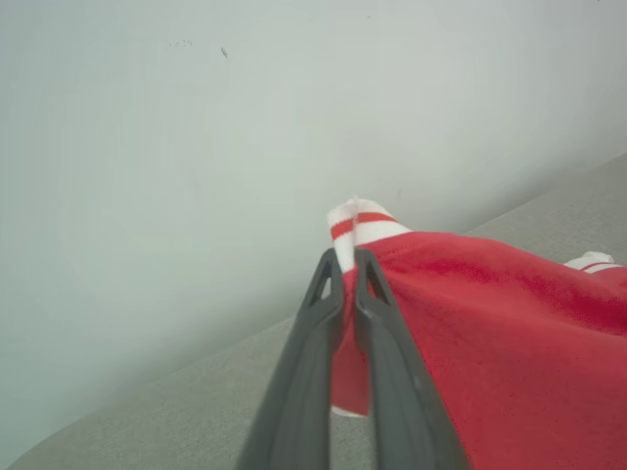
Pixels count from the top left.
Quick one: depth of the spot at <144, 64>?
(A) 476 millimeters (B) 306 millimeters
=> B
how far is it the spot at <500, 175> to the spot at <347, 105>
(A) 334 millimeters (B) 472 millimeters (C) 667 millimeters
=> A
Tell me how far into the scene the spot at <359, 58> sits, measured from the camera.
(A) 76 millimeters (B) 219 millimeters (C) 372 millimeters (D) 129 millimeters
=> C
